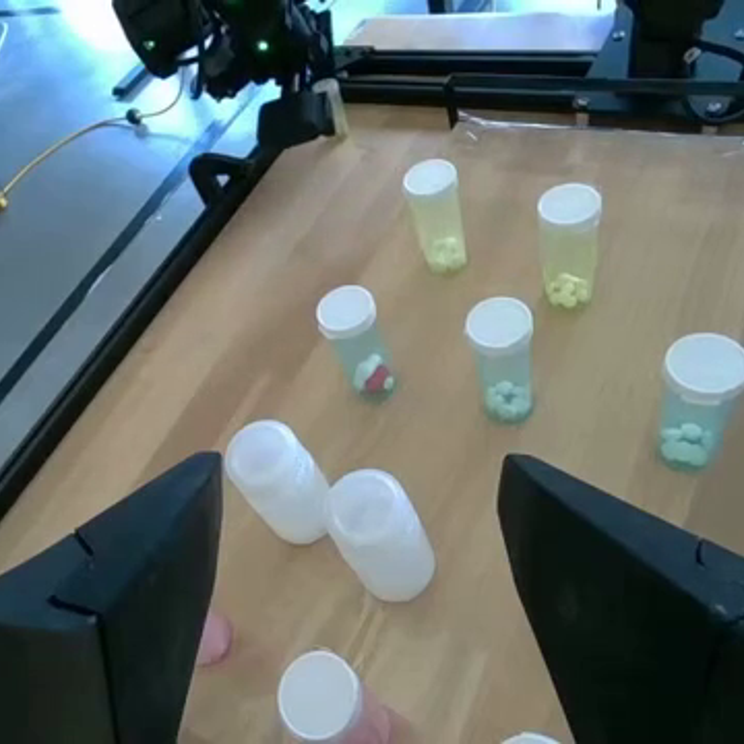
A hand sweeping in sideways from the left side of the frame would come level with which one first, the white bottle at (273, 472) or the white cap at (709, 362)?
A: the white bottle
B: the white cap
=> A: the white bottle
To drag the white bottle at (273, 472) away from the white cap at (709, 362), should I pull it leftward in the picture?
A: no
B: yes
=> B: yes
